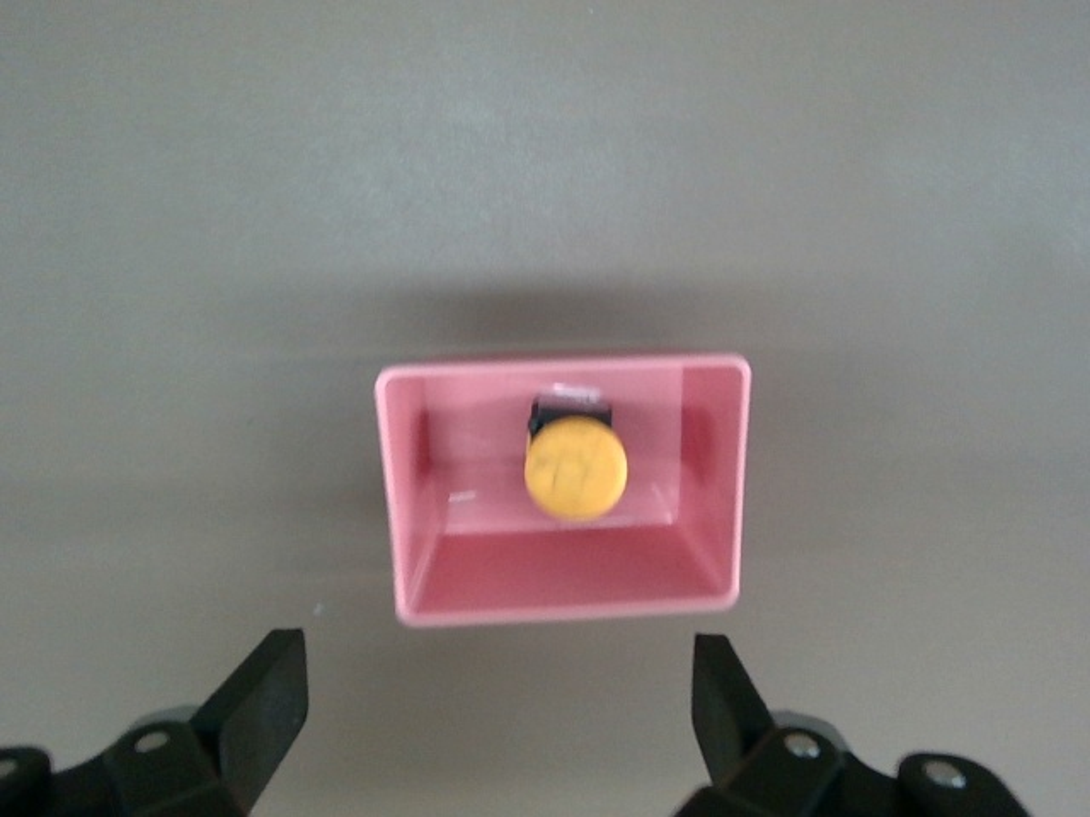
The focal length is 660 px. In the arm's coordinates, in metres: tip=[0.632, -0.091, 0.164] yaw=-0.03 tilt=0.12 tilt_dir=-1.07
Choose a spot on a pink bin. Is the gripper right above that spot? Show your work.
Pink bin: at (479, 557)
Spot straight below the gripper: (503, 458)
Offset right in the picture ≈ -0.013 m
Offset up in the picture ≈ -0.044 m
Picture right, in the arm's axes = (cos(yaw), sin(yaw)) = (cos(-0.03), sin(-0.03)) = (1.000, -0.030)
Picture up, in the arm's axes = (-sin(yaw), cos(yaw)) = (0.030, 1.000)
Move = offset right × picture right + offset up × picture up = -0.013 × (1.000, -0.030) + (-0.044) × (0.030, 1.000) = (-0.014, -0.044) m
Goal = tip + move = (0.632, -0.091) + (-0.014, -0.044) = (0.618, -0.135) m
Distance to move = √((-0.014)² + (-0.044)²) = 0.046 m
Lined up (within 0.02 m)? 0.046 ≥ 0.02, so no
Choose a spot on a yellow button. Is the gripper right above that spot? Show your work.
Yellow button: at (576, 463)
Spot straight below the gripper: (503, 458)
Offset right in the picture ≈ 0.027 m
Offset up in the picture ≈ 0.021 m
Picture right, in the arm's axes = (cos(yaw), sin(yaw)) = (cos(-0.03), sin(-0.03)) = (1.000, -0.030)
Picture up, in the arm's axes = (-sin(yaw), cos(yaw)) = (0.030, 1.000)
Move = offset right × picture right + offset up × picture up = 0.027 × (1.000, -0.030) + 0.021 × (0.030, 1.000) = (0.028, 0.020) m
Goal = tip + move = (0.632, -0.091) + (0.028, 0.020) = (0.660, -0.071) m
Distance to move = √(0.028² + 0.020²) = 0.034 m
Lined up (within 0.02 m)? 0.034 ≥ 0.02, so no
